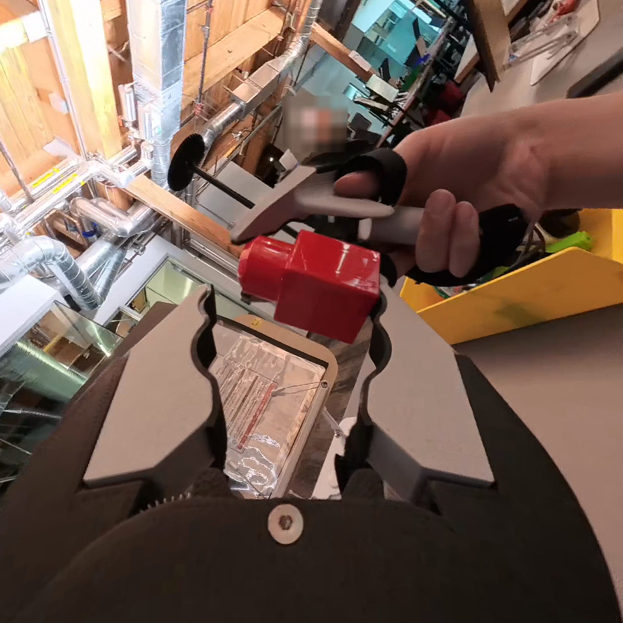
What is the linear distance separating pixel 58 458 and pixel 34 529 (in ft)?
0.04

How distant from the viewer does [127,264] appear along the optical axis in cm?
392.3

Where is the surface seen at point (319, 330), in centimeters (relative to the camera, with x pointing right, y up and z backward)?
(0.3, -0.8, -13.4)

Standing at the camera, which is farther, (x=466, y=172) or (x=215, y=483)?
(x=466, y=172)

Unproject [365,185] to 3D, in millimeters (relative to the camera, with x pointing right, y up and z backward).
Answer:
(28, 66, -162)

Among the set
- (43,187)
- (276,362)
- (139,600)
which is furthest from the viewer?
(43,187)

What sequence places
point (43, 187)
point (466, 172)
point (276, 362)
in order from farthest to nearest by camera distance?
point (43, 187) → point (276, 362) → point (466, 172)

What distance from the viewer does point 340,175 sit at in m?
0.17

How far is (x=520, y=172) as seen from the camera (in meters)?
0.19

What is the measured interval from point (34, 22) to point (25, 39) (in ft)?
0.38

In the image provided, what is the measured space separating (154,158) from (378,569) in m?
3.94

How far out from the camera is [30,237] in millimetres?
2277

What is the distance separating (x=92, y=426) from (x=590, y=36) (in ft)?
4.15

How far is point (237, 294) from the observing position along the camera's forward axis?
176.90 inches

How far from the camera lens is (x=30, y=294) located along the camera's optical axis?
230.3 centimetres

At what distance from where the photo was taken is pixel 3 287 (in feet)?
7.11

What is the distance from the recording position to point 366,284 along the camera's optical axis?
0.398 ft

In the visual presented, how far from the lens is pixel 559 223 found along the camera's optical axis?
0.42 metres

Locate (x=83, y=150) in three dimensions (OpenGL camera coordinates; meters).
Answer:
(-2.116, 1.490, -2.718)

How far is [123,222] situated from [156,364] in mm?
3592

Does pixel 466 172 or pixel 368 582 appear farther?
pixel 466 172

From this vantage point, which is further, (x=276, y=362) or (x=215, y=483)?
(x=276, y=362)

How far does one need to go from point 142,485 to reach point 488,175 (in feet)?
0.74
